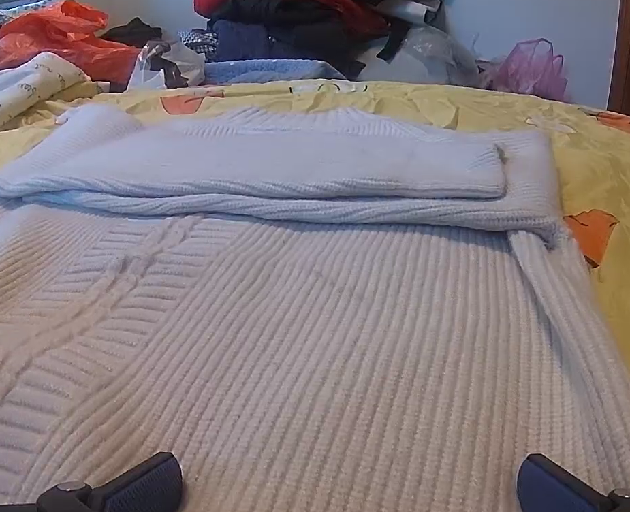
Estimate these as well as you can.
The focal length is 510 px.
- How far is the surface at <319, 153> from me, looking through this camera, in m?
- 0.348 metres
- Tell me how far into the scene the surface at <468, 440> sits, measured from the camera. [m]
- 0.142 metres
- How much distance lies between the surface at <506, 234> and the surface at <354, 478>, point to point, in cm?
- 17.8 centimetres
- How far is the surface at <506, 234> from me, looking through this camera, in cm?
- 26.3 centimetres
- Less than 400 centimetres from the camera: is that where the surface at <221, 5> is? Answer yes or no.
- yes
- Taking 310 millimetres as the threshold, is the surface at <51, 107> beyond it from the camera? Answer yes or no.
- yes
